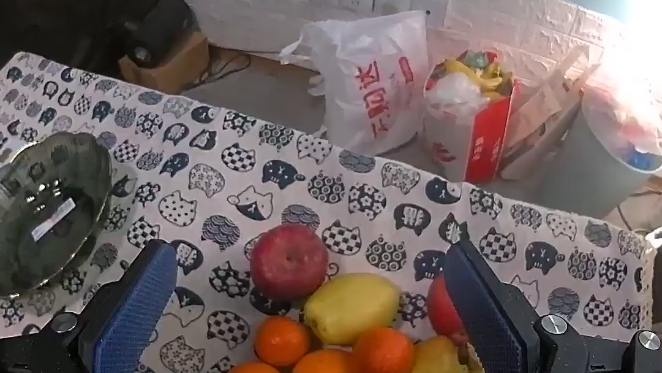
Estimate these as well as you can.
Does the fruit bowl near x=37, y=218 come after or before the image centre in a right-to-left scan?
Answer:
after
Which way should the fruit bowl near x=37, y=218 slide to reach the nearer side edge of the photo, right or left?
Answer:
left
